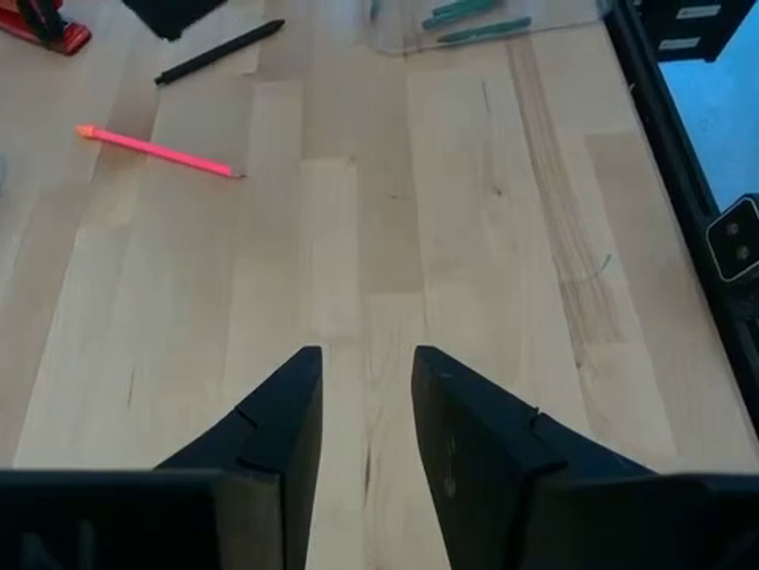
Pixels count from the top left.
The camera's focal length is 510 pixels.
Needed: the hand-frame displacement taking the fingertips to the pink-red stick near 160,151. (Unit: cm) A rough figure will do. Count right and up and forward as positive.
=> (-16, 2, 38)
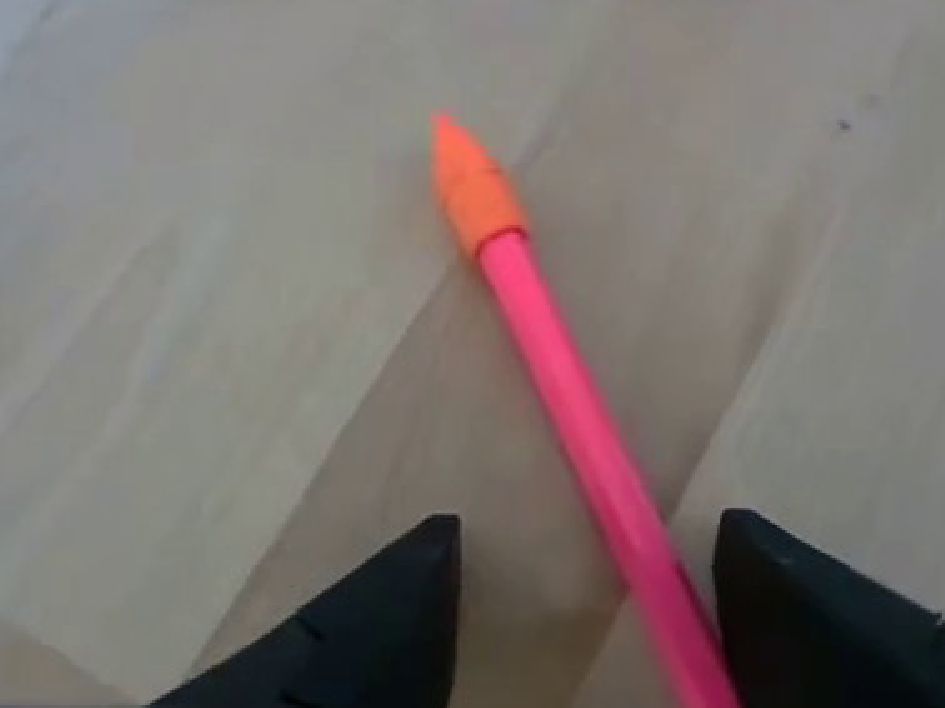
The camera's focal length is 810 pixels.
Needed: the hand-frame displacement taking the fingertips to the shaft near 648,529. (Unit: cm) A rough figure will do. Use signs: + is right and up and forward.
=> (0, 2, -2)
